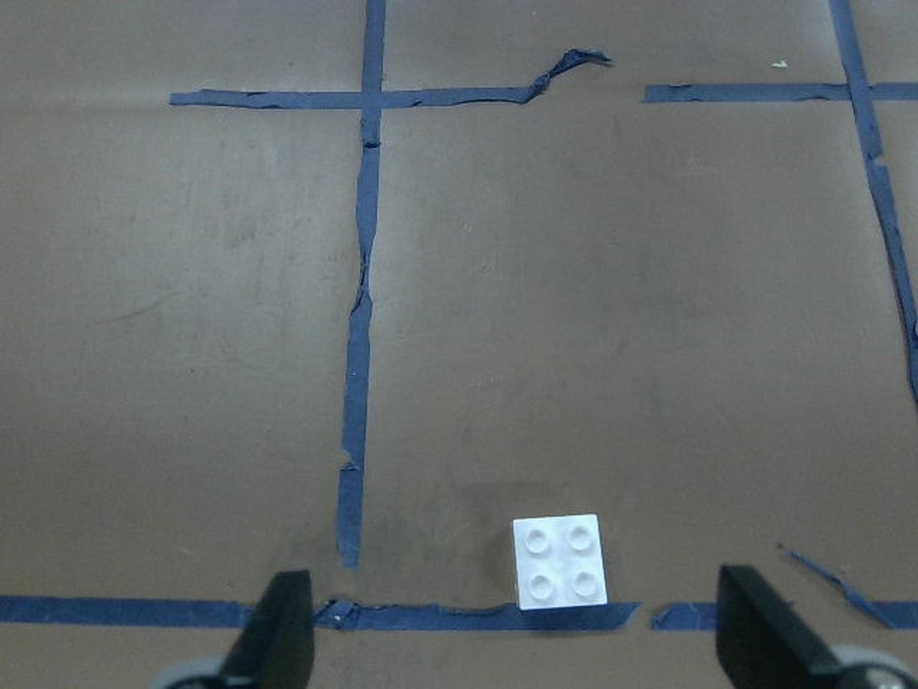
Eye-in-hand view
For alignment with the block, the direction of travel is right.
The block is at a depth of 24.5 centimeters.
